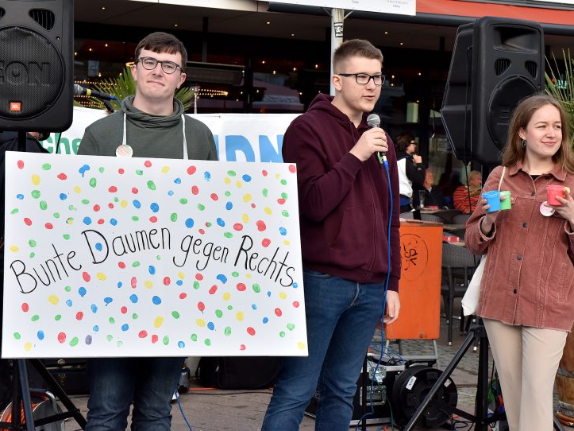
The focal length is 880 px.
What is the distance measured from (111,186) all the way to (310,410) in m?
2.82

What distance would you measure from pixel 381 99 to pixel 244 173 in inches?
462

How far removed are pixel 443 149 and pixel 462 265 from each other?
7.57 meters

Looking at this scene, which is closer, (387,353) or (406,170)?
(387,353)

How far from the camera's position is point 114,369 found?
3301 mm

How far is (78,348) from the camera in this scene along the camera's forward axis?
10.3 feet

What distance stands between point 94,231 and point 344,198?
1010 mm

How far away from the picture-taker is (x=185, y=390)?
19.7 ft

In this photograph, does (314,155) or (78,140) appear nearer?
(314,155)

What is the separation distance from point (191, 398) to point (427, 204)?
679 centimetres

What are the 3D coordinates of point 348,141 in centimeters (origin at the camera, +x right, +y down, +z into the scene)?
(26, -31, 369)

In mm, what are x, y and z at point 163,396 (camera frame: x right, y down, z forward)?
(-480, 700, 3410)

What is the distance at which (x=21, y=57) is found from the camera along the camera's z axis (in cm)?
375

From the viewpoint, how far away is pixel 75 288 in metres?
3.21

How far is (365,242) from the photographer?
359cm

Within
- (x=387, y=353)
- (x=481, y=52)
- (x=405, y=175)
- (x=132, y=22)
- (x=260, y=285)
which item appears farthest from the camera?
(x=132, y=22)

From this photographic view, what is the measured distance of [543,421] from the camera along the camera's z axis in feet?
12.7

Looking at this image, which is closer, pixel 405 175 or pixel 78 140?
pixel 78 140

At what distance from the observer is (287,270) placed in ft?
11.3

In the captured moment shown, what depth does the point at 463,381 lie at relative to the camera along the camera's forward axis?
6653 mm

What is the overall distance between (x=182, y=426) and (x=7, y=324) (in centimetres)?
238

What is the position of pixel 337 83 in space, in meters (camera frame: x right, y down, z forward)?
(0.21, -0.56, 3.70)

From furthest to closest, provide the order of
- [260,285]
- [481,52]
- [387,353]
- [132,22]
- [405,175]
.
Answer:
[132,22]
[405,175]
[387,353]
[481,52]
[260,285]
